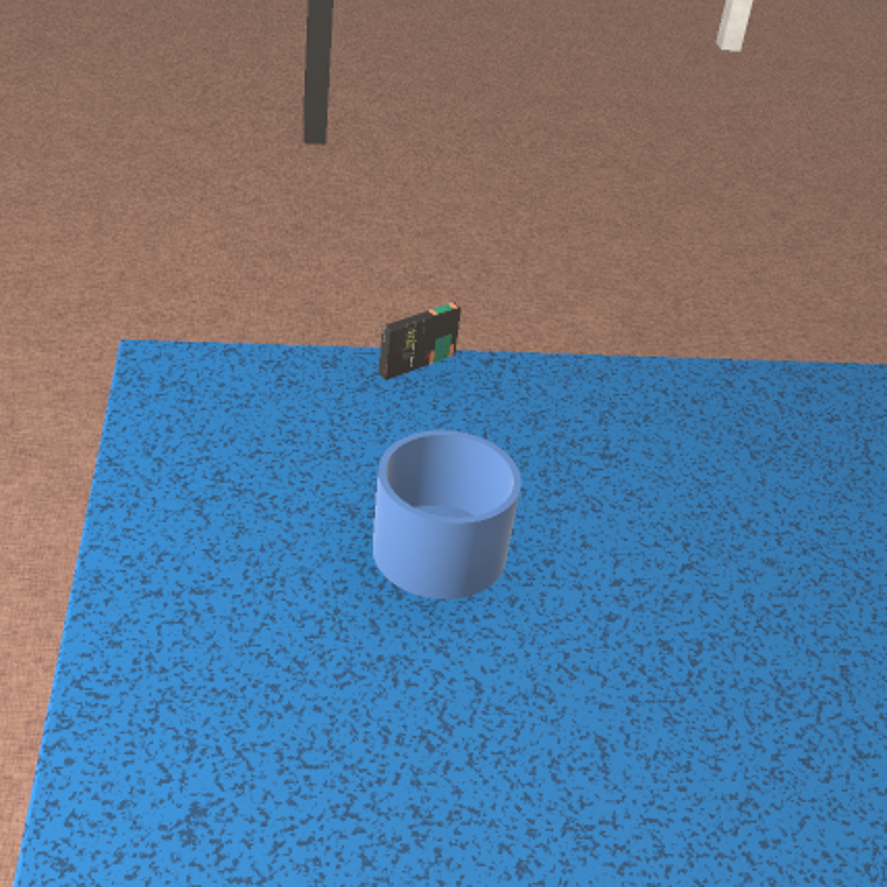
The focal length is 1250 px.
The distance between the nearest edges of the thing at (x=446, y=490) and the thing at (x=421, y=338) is 11.9 centimeters.
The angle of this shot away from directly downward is 52°.
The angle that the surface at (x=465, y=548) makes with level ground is 89°.
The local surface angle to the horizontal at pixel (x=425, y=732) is 0°.
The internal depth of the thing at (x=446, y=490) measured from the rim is 5.0 centimeters.
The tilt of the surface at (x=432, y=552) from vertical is 1°.
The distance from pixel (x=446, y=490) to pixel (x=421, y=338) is 13.7 centimeters.
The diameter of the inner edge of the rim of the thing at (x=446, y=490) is 6.6 centimeters.
